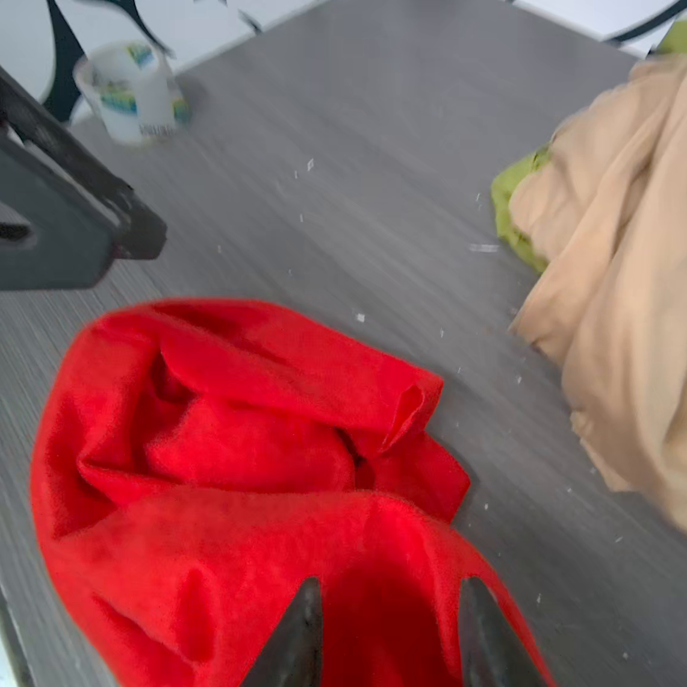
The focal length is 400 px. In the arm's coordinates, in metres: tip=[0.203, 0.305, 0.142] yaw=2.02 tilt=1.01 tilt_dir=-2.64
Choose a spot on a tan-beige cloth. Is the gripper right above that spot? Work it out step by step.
Tan-beige cloth: at (663, 184)
Spot straight below the gripper: (413, 609)
Gap right in the picture: about 0.106 m
Gap up in the picture: about 0.132 m
Picture right, in the arm's axes = (cos(yaw), sin(yaw)) = (cos(2.02), sin(2.02)) = (-0.434, 0.901)
Picture up, in the arm's axes = (-sin(yaw), cos(yaw)) = (-0.901, -0.434)
Move = gap right * picture right + gap up * picture up = 0.106 * (-0.434, 0.901) + 0.132 * (-0.901, -0.434) = (-0.165, 0.038) m
New position = tip + move = (0.203, 0.305) + (-0.165, 0.038) = (0.038, 0.343) m
Distance to move = sqrt((-0.165)^2 + 0.038^2) = 0.169 m
Lined up (within 0.02 m)? 0.169 >= 0.02, so no
